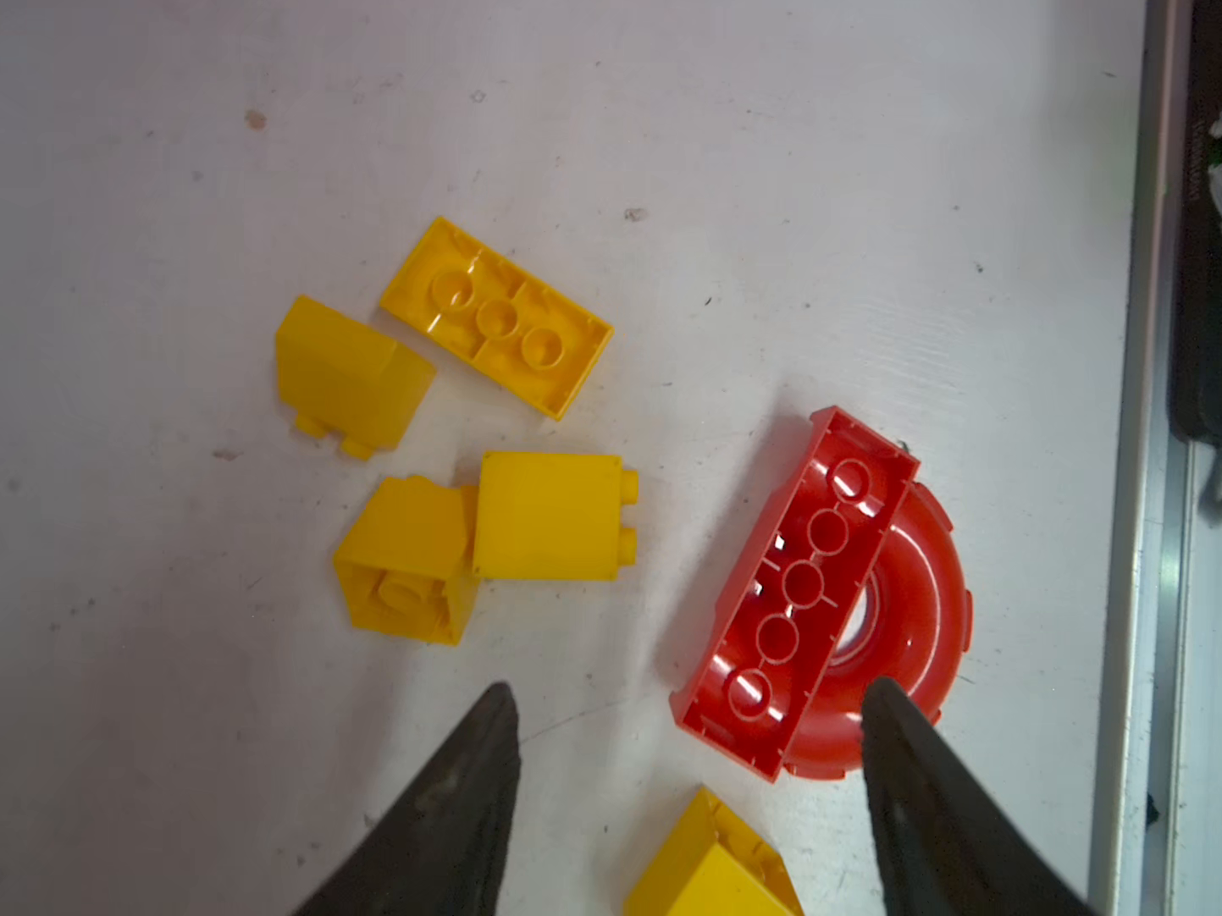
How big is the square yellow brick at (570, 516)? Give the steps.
Physical span ≈ 3.8 cm
Edges: (479, 515), (620, 518)
Span in the image = sqrt((620 - 479)^2 + (518 - 515)^2) = 141 px
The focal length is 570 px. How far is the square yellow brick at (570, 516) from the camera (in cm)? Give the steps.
Depth = focal length * physical span / span in the image = 570 * 3.8 / 141 = 15.4 cm
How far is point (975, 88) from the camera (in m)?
0.22
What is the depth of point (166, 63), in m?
0.20
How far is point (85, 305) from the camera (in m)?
0.18
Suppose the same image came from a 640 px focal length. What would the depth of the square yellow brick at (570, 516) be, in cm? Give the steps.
Depth = focal length * physical span / span in the image = 640 * 3.8 / 141 = 17.2 cm
